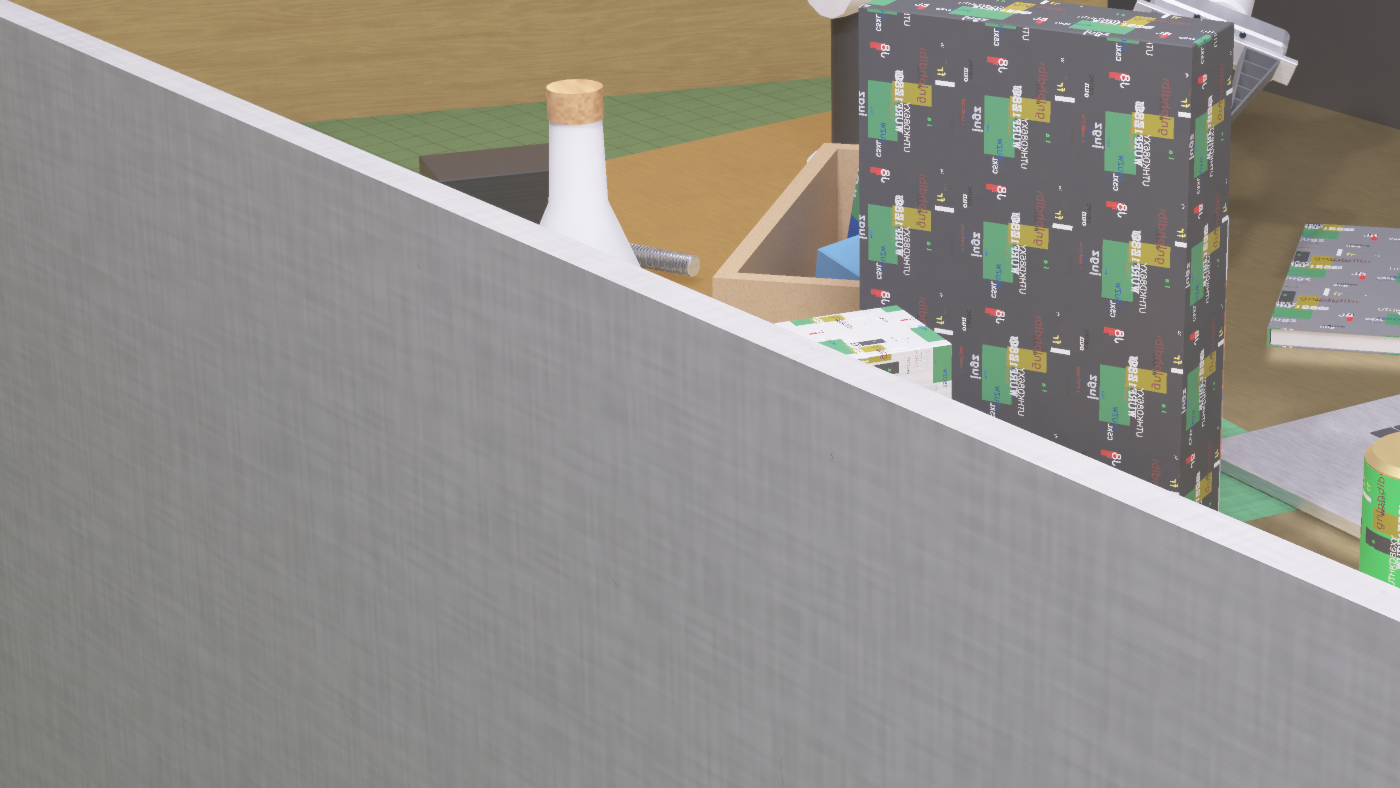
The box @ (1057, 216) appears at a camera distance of 1.92m.
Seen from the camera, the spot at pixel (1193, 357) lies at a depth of 1.92m.
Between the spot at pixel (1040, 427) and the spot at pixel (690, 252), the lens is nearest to the spot at pixel (1040, 427).
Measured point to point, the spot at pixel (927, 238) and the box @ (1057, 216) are 0.08m apart.
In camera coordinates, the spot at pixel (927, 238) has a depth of 1.96m.
